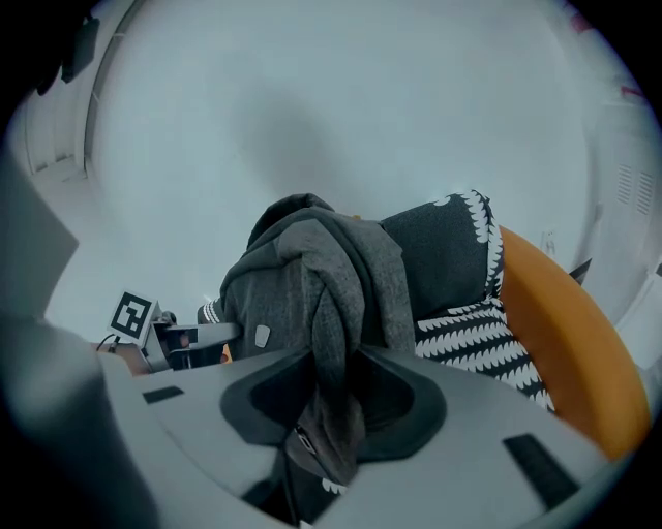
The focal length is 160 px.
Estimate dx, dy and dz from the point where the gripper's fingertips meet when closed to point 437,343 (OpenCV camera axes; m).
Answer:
(0.267, 0.145, 0.217)

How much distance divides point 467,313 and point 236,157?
31.02 inches

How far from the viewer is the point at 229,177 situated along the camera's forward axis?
40.4 cm

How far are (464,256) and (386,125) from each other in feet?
1.174

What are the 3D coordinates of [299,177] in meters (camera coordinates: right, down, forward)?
(-0.088, -0.232, 0.380)

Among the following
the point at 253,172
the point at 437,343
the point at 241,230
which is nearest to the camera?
the point at 437,343

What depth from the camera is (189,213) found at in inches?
19.79

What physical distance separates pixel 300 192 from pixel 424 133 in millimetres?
347

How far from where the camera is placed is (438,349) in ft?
1.030

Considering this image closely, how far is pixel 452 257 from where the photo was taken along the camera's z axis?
0.318m

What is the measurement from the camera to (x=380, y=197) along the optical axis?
37.3 cm

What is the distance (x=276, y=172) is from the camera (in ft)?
1.247

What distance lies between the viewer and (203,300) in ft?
2.814

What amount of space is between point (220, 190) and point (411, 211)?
0.588m

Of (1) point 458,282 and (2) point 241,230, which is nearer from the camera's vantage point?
(1) point 458,282

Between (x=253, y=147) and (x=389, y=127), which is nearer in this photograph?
(x=389, y=127)

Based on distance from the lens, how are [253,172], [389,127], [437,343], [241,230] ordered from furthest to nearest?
[241,230], [253,172], [437,343], [389,127]

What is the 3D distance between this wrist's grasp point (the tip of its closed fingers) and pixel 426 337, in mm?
371

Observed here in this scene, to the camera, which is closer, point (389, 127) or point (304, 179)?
point (389, 127)

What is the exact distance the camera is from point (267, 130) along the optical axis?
1.049 feet

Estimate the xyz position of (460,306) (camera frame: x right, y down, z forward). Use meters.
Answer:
(0.344, 0.113, 0.344)

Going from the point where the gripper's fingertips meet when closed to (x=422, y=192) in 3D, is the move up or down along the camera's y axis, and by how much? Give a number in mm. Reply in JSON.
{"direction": "up", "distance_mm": 233}

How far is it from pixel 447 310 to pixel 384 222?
293mm

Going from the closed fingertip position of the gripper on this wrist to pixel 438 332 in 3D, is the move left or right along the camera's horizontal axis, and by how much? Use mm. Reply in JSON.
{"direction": "right", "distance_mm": 278}

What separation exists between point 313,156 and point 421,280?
411mm

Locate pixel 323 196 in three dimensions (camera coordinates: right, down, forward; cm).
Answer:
(-2.5, -18.1, 39.9)

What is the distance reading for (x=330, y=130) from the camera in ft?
1.003
